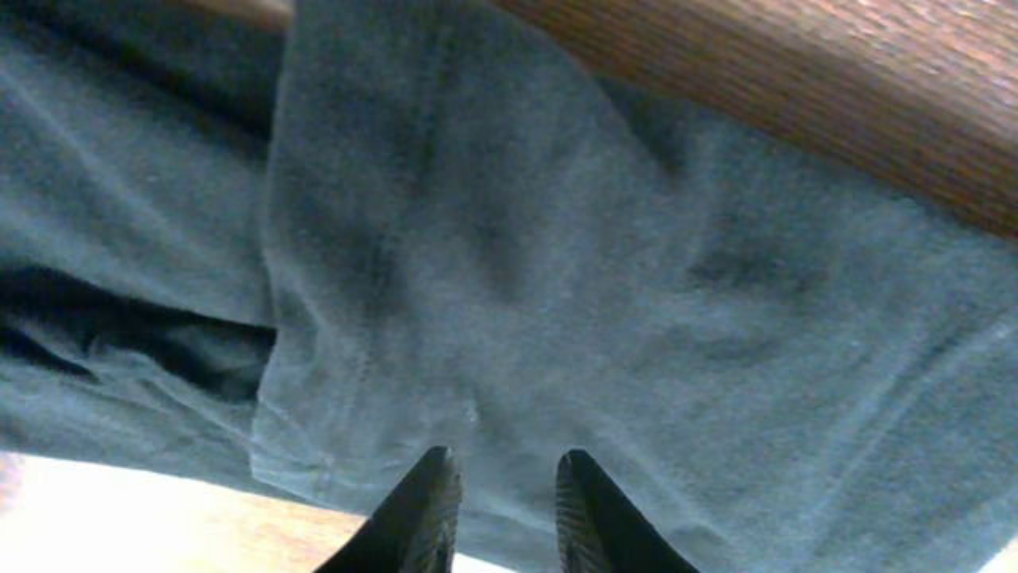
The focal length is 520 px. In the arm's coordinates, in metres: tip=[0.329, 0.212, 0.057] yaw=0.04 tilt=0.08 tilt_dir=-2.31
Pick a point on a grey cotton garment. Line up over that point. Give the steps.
Grey cotton garment: pixel (465, 249)
Going straight down, the gripper lands at: (517, 305)
Offset right in the image ≈ -0.015 m
Offset up in the image ≈ 0.017 m
Image right, in the arm's axes = (cos(yaw), sin(yaw)) = (cos(0.04), sin(0.04)) = (0.999, 0.040)
Image up, in the arm's axes = (-sin(yaw), cos(yaw)) = (-0.040, 0.999)
Move = offset right × image right + offset up × image up = -0.015 × (0.999, 0.040) + 0.017 × (-0.040, 0.999) = (-0.016, 0.016) m
Goal = tip + move = (0.329, 0.212) + (-0.016, 0.016) = (0.313, 0.228) m
Length of the move = √((-0.016)² + 0.016²) = 0.023 m
Lined up to begin with (within 0.02 m)? 0.023 ≥ 0.02, so no
